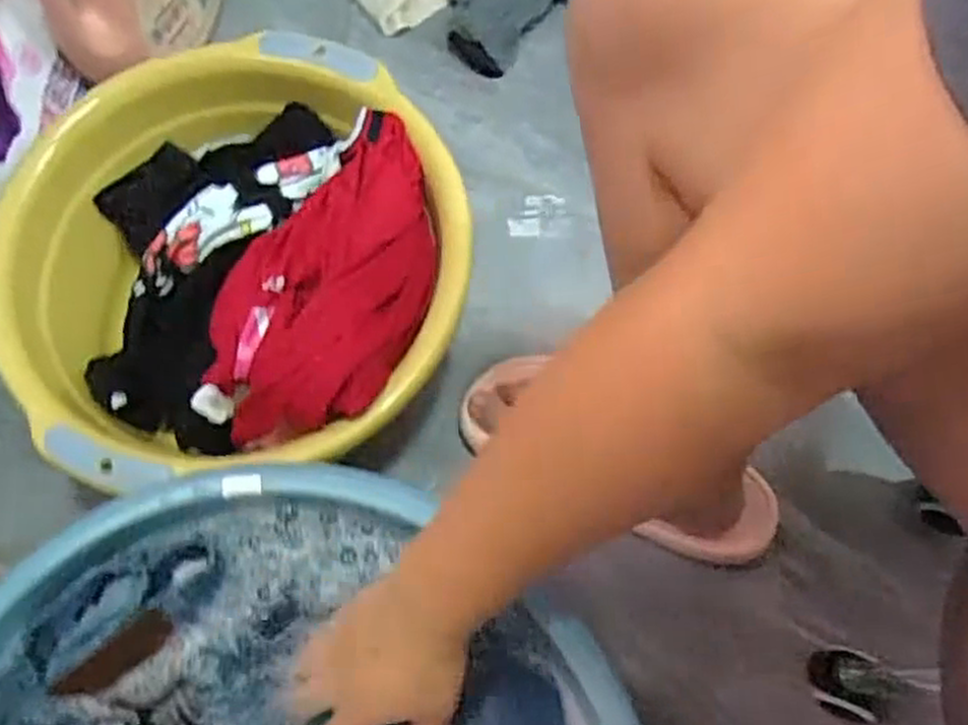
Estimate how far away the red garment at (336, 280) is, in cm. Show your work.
Opposite edges: (390, 114), (237, 448)
Physical span ~ 26.0 cm
Span in pixels = sqrt((390 - 237)**2 + (448 - 114)**2) = 367 px
Focal length ~ 800 px
Distance from the camera = focal length * physical span / span in pixels = 800 * 26.0 / 367 = 56.7 cm
